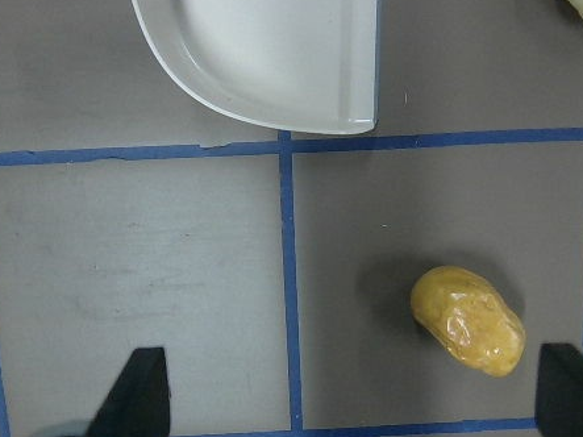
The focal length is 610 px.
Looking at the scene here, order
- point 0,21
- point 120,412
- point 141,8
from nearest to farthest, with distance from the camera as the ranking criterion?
point 120,412 < point 141,8 < point 0,21

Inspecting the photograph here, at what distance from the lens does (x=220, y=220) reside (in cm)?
46.9

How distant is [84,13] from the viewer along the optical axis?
0.456m

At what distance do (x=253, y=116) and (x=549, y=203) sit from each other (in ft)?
0.780

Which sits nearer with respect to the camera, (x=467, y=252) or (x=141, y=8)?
(x=141, y=8)

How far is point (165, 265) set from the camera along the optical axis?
18.56 inches

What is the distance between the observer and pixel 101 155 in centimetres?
46.5

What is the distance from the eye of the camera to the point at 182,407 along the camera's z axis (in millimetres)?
480

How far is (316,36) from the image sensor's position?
0.439 metres

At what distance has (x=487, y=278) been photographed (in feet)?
1.555

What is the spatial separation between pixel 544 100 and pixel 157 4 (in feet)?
0.970

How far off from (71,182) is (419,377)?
309mm

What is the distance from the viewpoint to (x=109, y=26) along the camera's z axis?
457mm

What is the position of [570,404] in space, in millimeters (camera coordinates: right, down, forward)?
(57, 38, 123)

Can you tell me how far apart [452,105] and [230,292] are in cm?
22.2

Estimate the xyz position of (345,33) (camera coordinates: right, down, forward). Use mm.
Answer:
(39, -134, 439)

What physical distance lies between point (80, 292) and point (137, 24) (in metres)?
0.209

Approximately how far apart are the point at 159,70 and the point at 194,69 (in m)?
0.035

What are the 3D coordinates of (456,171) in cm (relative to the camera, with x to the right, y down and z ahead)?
(12.6, -3.6, 46.6)

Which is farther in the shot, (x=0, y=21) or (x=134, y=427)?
(x=0, y=21)

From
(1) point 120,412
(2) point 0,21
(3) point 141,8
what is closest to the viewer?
(1) point 120,412

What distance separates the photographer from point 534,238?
470 mm
